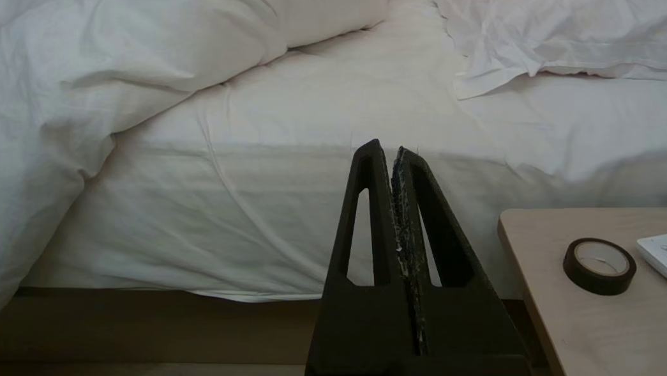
> how far between the point at 562,23 and the duvet at 110,43
In centimetres, please.
57.4 centimetres
> how far between the bedside table at 629,311 and the point at 179,268
In centimetres, please.
53.7 centimetres
> how far between the point at 155,104 and the tape roll at 600,266
In centimetres, please.
53.3 centimetres
> how far between the point at 23,286 and the point at 512,151
In centimetres, please.
72.1 centimetres
> how far between the point at 142,43 and the point at 509,208
In centimetres, please.
48.9 centimetres
> What's the camera depth reading for the duvet at 110,43 in centimetres?
51.0 centimetres
